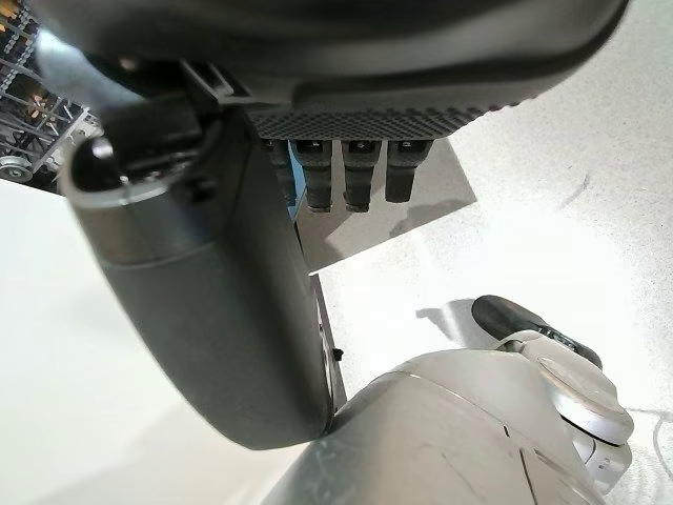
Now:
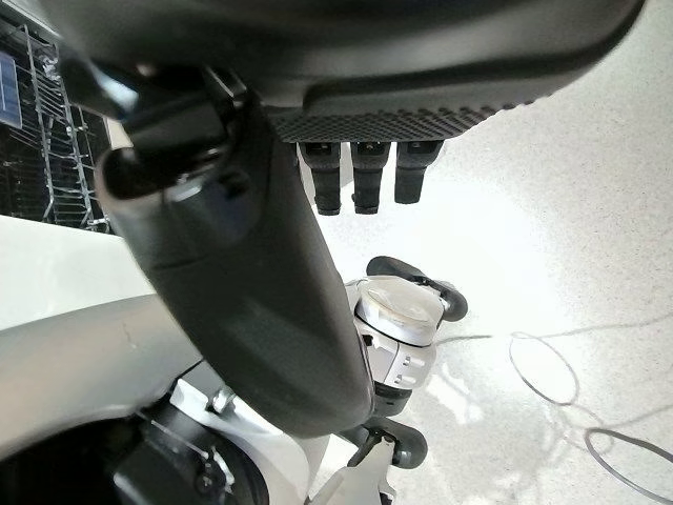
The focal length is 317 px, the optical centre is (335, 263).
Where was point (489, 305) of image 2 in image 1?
[624, 366]
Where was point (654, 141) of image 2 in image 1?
out of view
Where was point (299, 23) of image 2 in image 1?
on the gripper
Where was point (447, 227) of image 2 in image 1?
[576, 265]
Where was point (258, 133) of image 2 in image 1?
on the gripper
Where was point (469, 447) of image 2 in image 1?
out of view
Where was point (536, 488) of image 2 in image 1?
out of view
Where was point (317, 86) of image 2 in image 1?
on the gripper
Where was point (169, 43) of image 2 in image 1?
on the gripper
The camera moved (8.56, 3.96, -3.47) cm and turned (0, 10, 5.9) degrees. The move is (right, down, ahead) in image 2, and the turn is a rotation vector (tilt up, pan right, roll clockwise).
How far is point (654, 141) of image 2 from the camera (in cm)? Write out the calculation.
In image 1: out of view, so can't triangulate
Depth by eye ≈ 56.7 cm
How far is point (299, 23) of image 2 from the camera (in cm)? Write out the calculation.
In image 1: it moves with the camera, so can't triangulate
Depth by eye ≈ 4.5 cm
